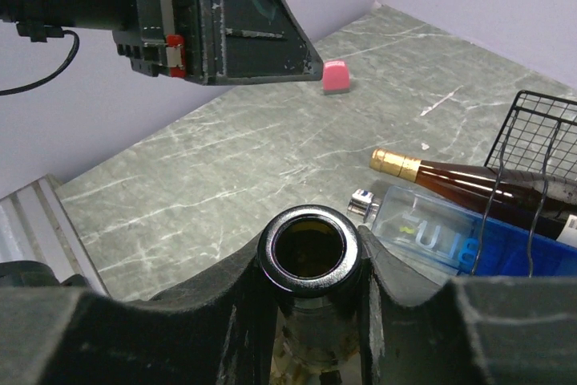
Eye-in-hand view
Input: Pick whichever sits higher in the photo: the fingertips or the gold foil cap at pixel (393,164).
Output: In the photo, the gold foil cap at pixel (393,164) appears higher than the fingertips.
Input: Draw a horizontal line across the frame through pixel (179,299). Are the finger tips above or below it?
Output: The finger tips appear above pixel (179,299) in the frame.
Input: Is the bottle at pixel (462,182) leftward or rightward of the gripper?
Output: The bottle at pixel (462,182) is positioned to the gripper's right.
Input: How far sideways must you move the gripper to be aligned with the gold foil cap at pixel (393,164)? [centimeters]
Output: Centering the tool tip on the gold foil cap at pixel (393,164) calls for a sideways translation of 7.9 cm right.
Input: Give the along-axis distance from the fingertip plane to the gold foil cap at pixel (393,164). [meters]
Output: The along-axis distance from the fingertips to the gold foil cap at pixel (393,164) works out to 0.217 m.
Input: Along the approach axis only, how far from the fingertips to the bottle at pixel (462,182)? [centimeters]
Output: The approach-axis offset between the TCP and the bottle at pixel (462,182) is 18.0 cm.
